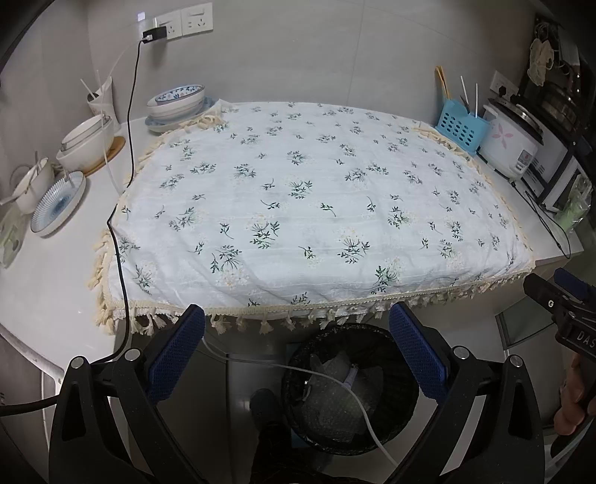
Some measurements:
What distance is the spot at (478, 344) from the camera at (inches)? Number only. 37.9
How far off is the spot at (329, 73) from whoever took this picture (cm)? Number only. 49.6
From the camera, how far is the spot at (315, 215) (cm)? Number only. 31.4
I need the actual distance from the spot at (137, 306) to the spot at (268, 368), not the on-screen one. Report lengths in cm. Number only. 79.4
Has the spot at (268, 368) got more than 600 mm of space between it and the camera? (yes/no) Yes
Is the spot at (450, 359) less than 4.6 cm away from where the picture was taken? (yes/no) No
